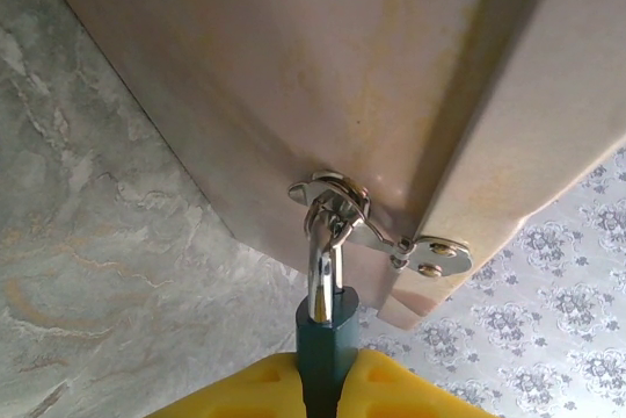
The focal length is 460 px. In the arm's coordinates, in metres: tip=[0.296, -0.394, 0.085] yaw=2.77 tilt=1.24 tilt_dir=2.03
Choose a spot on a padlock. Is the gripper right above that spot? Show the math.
Padlock: pixel (326, 326)
Going straight down, the gripper lands at: (61, 252)
Gap right in the picture ≈ 0.007 m
Gap up in the picture ≈ 0.021 m, after correcting for the viewing angle (in raw pixels, the point is below the landing spot)
Picture right, in the arm's axes = (cos(yaw), sin(yaw)) = (cos(2.77), sin(2.77)) = (-0.932, 0.363)
Picture up, in the arm's axes = (-sin(yaw), cos(yaw)) = (-0.363, -0.932)
Move = gap right × picture right + gap up × picture up = 0.007 × (-0.932, 0.363) + 0.021 × (-0.363, -0.932) = (-0.014, -0.017) m
New position = tip + move = (0.296, -0.394) + (-0.014, -0.017) = (0.282, -0.411) m
Distance to move = √((-0.014)² + (-0.017)²) = 0.022 m
Lined up (within 0.02 m)? 0.022 ≥ 0.02, so no
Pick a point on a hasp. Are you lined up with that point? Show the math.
Hasp: pixel (346, 201)
Going straight down, the gripper lands at: (61, 252)
Gap right in the picture ≈ 0.029 m
Gap up in the picture ≈ 0.025 m
Picture right, in the arm's axes = (cos(yaw), sin(yaw)) = (cos(2.77), sin(2.77)) = (-0.932, 0.363)
Picture up, in the arm's axes = (-sin(yaw), cos(yaw)) = (-0.363, -0.932)
Move = gap right × picture right + gap up × picture up = 0.029 × (-0.932, 0.363) + 0.025 × (-0.363, -0.932) = (-0.036, -0.013) m
New position = tip + move = (0.296, -0.394) + (-0.036, -0.013) = (0.260, -0.407) m
Distance to move = √((-0.036)² + (-0.013)²) = 0.038 m
Lined up (within 0.02 m)? 0.038 ≥ 0.02, so no
